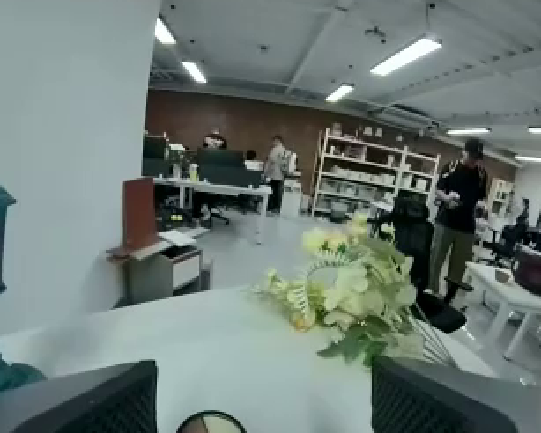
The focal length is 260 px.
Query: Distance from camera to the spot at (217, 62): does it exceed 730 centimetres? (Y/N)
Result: N
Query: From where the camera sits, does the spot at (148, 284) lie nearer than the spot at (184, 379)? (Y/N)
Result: N
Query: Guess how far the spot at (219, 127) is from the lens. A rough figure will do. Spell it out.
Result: four hundred ninety-five centimetres
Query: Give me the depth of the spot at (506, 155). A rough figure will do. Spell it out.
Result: four hundred eighty-four centimetres
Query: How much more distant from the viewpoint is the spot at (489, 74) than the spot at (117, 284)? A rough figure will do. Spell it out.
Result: one hundred twenty-two centimetres
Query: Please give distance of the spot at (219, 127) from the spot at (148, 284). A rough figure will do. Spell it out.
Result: four hundred seventeen centimetres
